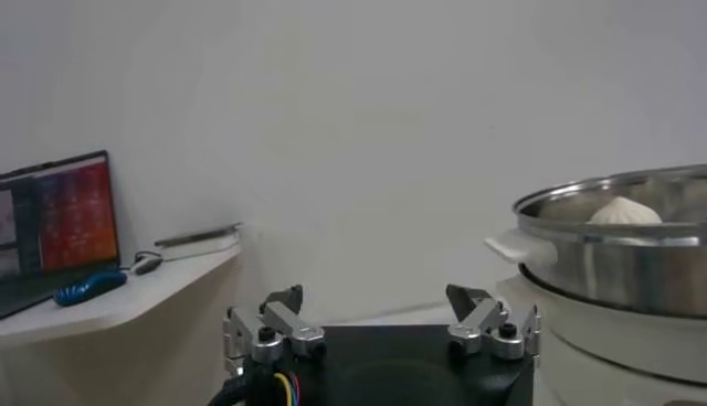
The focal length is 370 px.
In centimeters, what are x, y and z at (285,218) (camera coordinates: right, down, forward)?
(-13.8, 2.0, 74.0)

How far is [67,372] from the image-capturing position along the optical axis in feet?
2.778

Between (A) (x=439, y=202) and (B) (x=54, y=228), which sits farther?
(B) (x=54, y=228)

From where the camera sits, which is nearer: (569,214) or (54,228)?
(569,214)

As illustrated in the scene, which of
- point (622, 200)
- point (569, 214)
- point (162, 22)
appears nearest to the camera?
point (622, 200)

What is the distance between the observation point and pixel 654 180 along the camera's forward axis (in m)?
0.468

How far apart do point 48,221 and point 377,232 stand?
0.688 metres

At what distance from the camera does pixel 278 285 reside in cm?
76.2

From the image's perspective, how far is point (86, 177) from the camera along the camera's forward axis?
753 mm

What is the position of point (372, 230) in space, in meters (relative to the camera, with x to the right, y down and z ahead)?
(0.038, 0.042, 0.726)

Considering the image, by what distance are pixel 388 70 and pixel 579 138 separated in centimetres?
37.5

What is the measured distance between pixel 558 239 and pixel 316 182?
478 mm

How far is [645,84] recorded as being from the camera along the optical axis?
64.5 cm

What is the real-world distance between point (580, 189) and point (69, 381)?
1.127m

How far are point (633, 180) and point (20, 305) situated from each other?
91.5cm

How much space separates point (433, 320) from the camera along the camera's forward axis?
0.676 metres

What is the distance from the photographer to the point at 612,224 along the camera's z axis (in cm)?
29.1

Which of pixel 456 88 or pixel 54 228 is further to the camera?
pixel 54 228

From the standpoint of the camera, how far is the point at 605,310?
299 mm

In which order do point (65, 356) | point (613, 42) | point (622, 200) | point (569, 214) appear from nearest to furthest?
point (622, 200)
point (569, 214)
point (613, 42)
point (65, 356)

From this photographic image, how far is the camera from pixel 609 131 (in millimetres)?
660

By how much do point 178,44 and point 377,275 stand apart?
0.604 m

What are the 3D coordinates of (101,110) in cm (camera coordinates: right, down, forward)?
(-52.3, -20.3, 74.7)
